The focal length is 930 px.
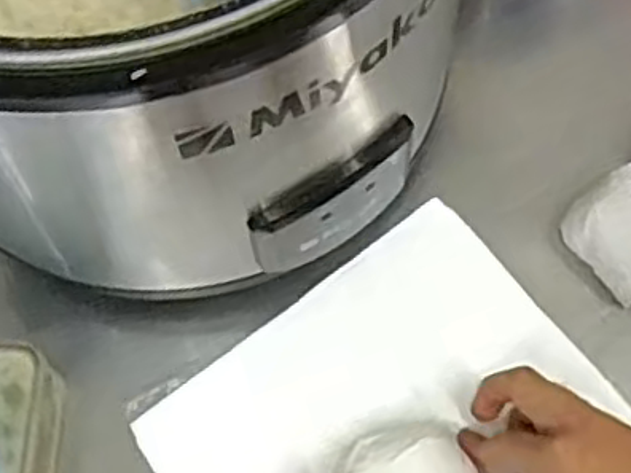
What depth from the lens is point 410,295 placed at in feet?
2.082

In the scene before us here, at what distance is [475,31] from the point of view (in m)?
0.865

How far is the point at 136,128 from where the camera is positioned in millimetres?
502

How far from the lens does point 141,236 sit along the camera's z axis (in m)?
0.582

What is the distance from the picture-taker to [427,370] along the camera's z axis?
61.4 centimetres

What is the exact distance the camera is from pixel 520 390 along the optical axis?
555 mm

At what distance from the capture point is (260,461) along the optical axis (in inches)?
23.50

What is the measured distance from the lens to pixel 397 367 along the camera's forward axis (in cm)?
62.0

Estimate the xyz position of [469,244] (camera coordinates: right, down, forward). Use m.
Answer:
(0.104, 0.004, 0.634)

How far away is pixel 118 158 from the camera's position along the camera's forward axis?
0.518 metres

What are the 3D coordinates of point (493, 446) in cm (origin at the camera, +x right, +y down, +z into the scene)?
(10.3, 12.0, 55.5)

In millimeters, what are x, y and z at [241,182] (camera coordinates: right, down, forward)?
(-45, -34, 564)
